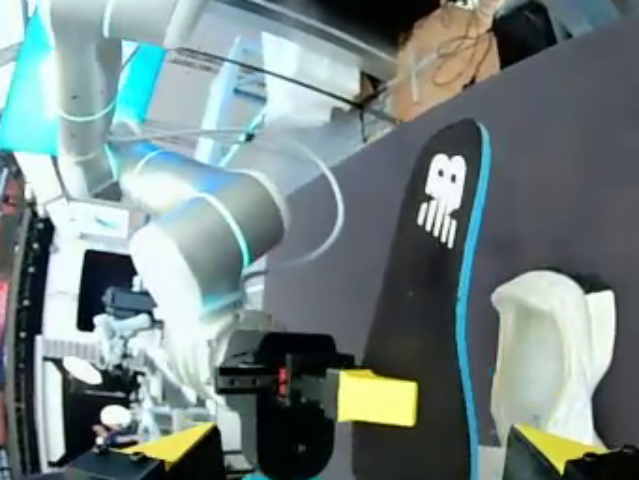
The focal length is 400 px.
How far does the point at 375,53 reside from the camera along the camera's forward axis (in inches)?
74.65

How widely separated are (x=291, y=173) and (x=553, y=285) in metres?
2.832

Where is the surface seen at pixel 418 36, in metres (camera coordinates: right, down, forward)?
(0.514, -1.146, 1.955)

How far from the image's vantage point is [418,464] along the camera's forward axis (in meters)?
0.160

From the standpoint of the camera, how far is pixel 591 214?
1.085ft

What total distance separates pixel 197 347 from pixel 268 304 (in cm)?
68.1

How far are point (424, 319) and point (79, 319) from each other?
6.613 metres

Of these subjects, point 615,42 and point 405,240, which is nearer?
point 405,240

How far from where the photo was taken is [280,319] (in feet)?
3.081

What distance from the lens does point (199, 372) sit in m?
0.334

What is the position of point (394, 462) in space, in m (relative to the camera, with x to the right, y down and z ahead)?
(0.036, 0.112, 0.175)

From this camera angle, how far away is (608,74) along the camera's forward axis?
32.5 centimetres

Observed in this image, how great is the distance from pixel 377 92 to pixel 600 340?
6.858 feet

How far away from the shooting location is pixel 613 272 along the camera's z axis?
0.298 meters

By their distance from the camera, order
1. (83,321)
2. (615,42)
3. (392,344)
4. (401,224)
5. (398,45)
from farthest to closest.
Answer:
(83,321)
(398,45)
(615,42)
(401,224)
(392,344)

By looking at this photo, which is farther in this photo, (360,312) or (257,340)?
(360,312)

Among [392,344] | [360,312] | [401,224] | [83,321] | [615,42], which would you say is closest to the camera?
[392,344]

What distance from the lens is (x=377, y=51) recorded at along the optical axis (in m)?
1.899

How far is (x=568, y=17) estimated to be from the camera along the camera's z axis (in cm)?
63.6

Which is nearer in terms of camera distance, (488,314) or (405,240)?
(405,240)

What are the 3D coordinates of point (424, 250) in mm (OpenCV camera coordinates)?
(53, 5, 198)

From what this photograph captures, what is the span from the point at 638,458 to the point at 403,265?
0.162m

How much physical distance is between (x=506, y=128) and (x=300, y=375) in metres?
0.397
